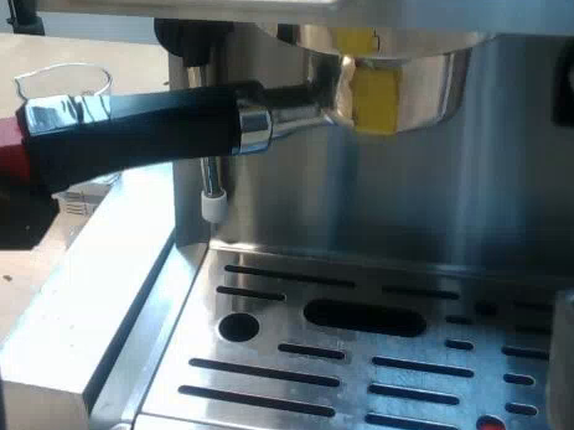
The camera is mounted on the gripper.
Measured from the camera, the farther of the steam wand @ (212, 186) and the handle @ (136, 130) is the steam wand.
Of the drip tray @ (347, 378) and pixel (42, 164), the one farther from the camera is the drip tray @ (347, 378).
In camera coordinates, pixel (138, 98) has a depth of 25.8 cm.
In this image, the depth of pixel (129, 244) is roughly 40.9 cm.
The distance separating the steam wand @ (212, 186) and pixel (42, 164) is roughly 13.3 cm.
From where the picture was taken, pixel (252, 409) is about 31.2 cm away.
From the lens, pixel (79, 8) is about 21.3 cm away.
A string stretched from pixel (300, 112) to the handle @ (136, 130) would measure 6.0 cm.
